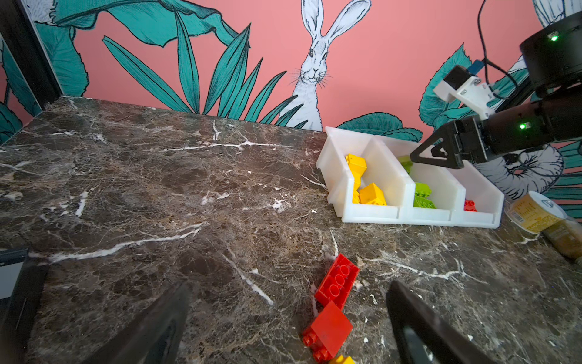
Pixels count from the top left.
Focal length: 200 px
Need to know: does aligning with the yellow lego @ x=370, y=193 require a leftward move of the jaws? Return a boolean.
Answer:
false
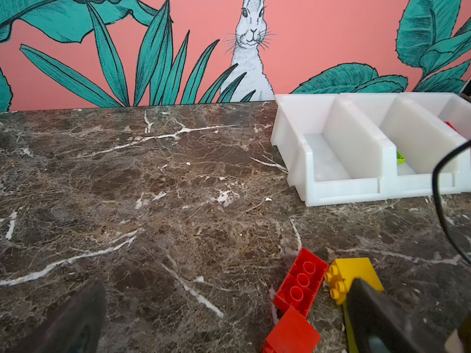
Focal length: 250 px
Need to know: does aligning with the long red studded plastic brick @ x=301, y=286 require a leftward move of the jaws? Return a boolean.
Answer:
false
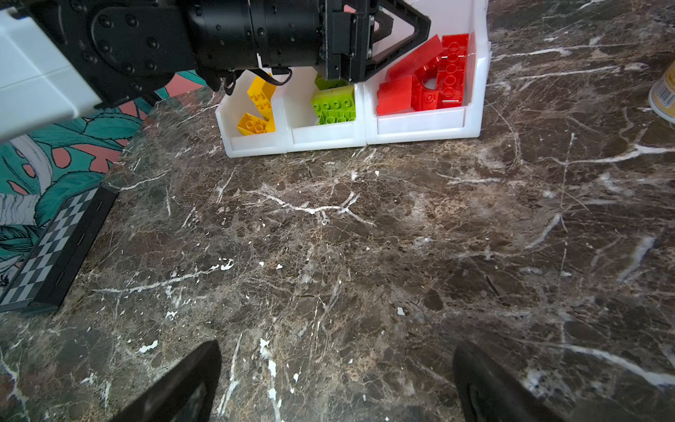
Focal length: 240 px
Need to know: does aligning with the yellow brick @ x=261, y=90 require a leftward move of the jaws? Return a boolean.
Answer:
true
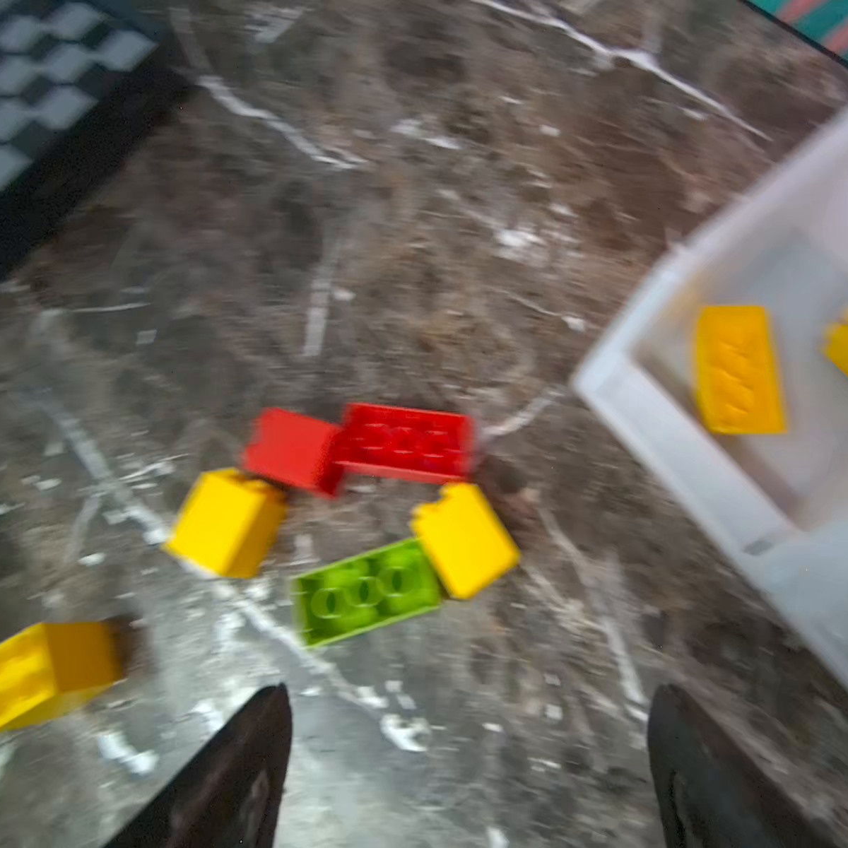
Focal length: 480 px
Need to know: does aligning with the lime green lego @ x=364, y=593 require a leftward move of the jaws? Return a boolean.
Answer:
true
